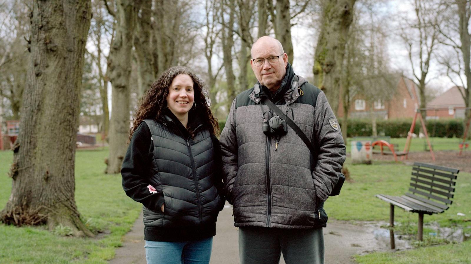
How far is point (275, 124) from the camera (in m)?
2.91
